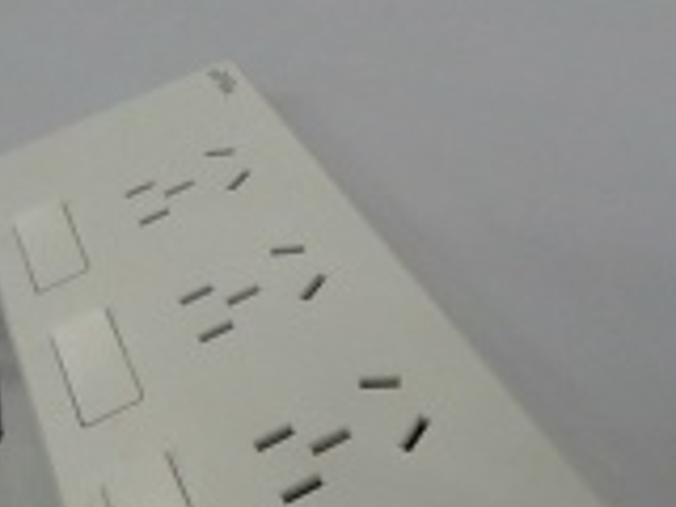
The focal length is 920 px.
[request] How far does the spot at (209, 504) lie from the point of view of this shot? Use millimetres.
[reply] Looks like 167 mm.
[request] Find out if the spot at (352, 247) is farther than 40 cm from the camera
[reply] No.
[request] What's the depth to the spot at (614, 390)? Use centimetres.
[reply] 20.0 cm.
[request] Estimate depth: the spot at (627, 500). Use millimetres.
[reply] Its depth is about 183 mm.
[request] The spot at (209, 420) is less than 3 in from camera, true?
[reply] No.
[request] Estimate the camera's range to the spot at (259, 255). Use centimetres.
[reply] Roughly 21.0 cm.
